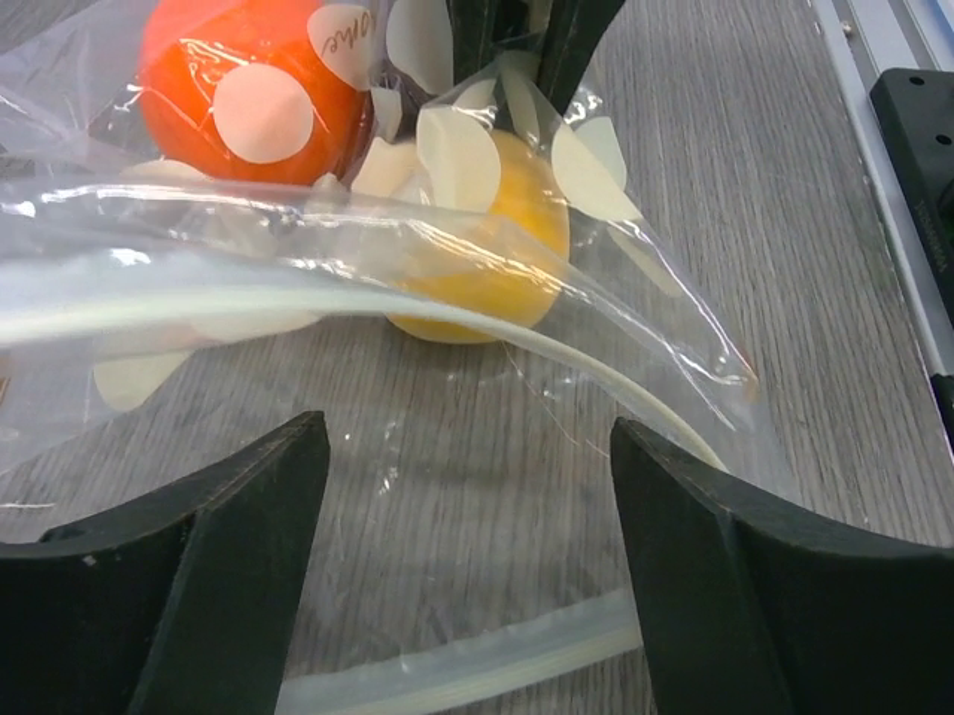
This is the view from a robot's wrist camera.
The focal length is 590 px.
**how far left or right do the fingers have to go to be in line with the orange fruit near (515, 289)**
right 0.4 inches

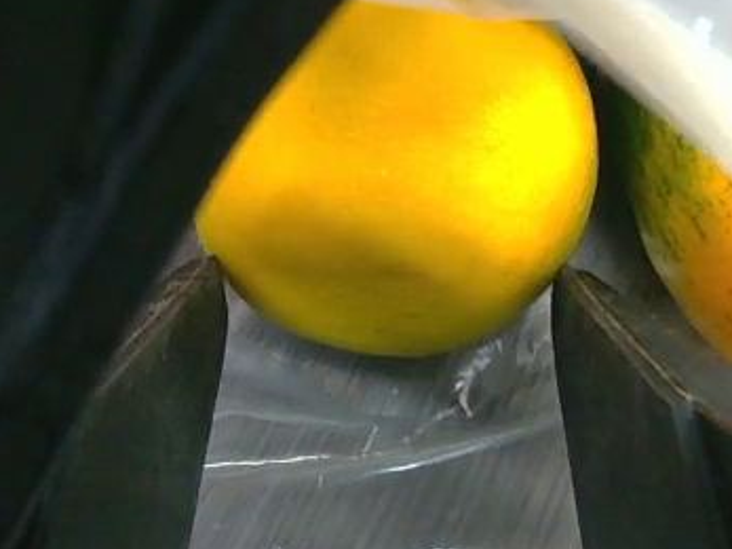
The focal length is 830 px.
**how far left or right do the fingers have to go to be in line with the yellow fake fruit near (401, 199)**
right 0.1 inches

